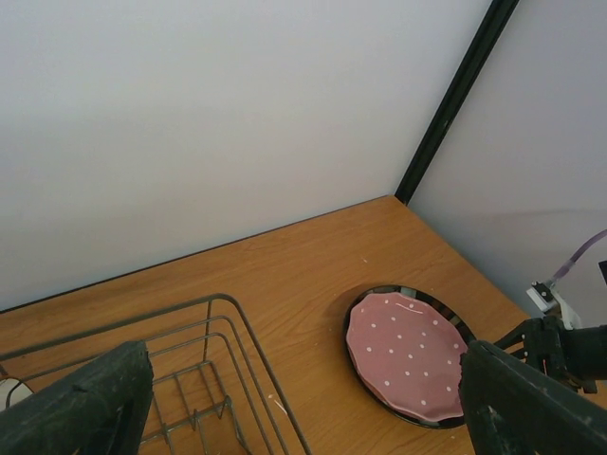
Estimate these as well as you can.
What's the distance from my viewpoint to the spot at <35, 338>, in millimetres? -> Around 454 mm
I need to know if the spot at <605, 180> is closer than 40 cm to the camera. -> No
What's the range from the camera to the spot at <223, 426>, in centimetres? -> Around 43.1 cm
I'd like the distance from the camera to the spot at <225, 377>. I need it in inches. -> Around 18.6 in
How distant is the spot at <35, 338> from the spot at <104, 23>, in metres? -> Around 0.376 m
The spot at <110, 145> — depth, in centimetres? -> Around 41.5 cm
